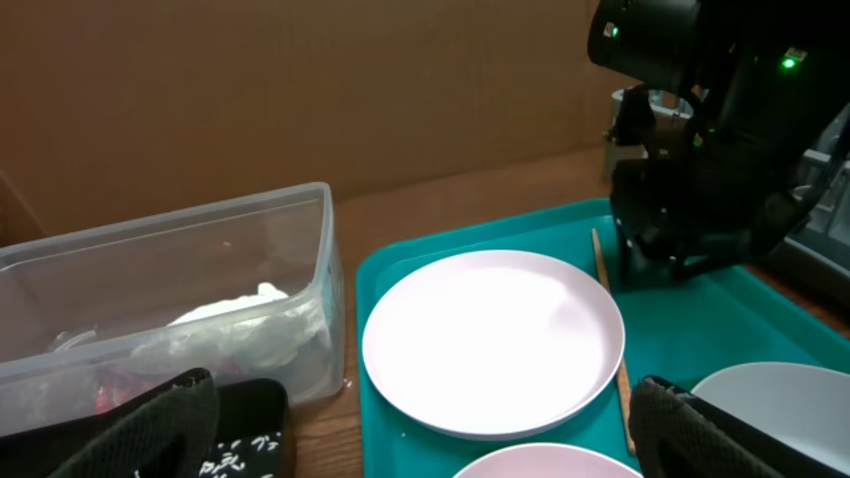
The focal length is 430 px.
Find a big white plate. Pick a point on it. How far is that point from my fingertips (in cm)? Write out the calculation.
Where the fingertips would meet: pixel (422, 393), depth: about 9.5 cm
Big white plate: pixel (494, 333), depth: about 33.1 cm
Ahead = object depth - fingertip depth = 33.1 - 9.5 = 23.6 cm
Right of the fingertips: about 5.3 cm
Down from the fingertips: about 3.8 cm
Distance = sqrt(ahead^2 + right^2 + down^2) = sqrt(23.6^2 + 5.3^2 + 3.8^2) = 24.5 cm
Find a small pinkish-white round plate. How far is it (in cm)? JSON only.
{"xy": [526, 458], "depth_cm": 20.1}
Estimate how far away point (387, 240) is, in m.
0.49
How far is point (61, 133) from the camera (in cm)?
54.3
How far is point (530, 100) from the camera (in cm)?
58.3
